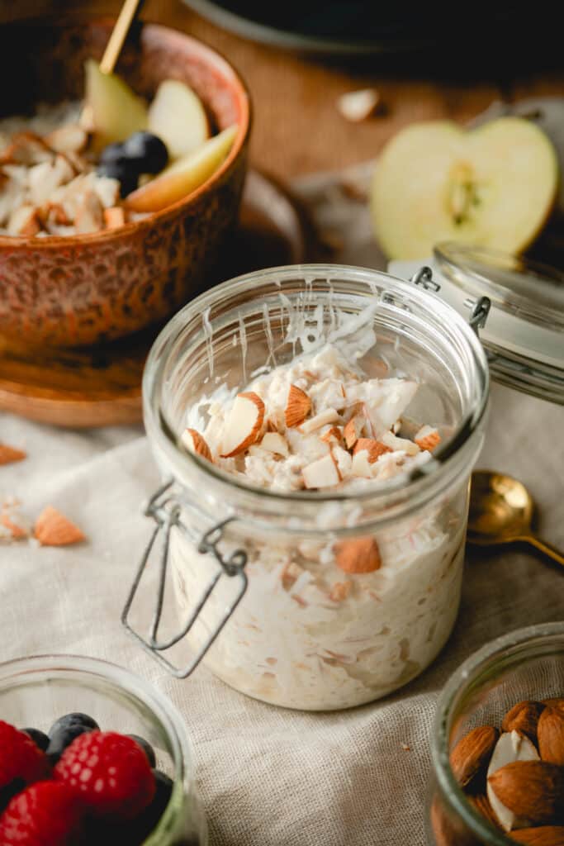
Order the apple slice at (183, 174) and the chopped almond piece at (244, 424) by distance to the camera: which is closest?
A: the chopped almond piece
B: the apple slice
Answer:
A
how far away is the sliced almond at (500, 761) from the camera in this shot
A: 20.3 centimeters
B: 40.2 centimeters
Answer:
B
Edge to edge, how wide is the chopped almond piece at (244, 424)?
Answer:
1.0 centimeters.
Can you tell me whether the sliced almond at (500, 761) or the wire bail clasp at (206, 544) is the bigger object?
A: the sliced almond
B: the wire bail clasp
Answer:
B
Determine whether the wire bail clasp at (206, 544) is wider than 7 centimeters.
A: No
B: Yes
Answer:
A
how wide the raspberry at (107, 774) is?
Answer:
2.0 centimeters.
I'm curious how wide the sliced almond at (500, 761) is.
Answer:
1.3 centimeters.
